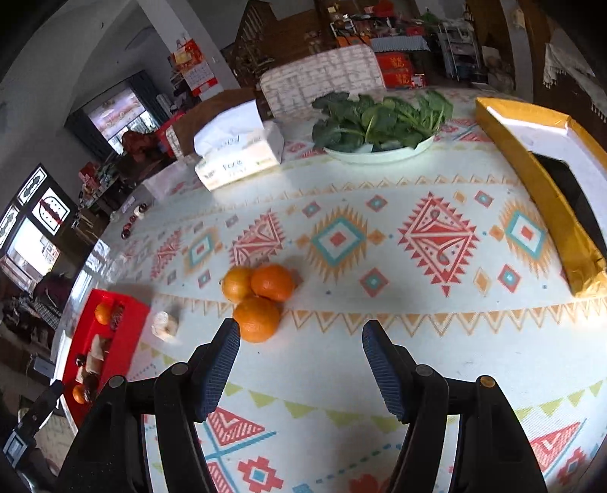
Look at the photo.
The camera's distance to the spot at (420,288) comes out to six inches.
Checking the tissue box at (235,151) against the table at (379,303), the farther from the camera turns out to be the tissue box.
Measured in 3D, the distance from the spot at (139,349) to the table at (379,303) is eleven inches.
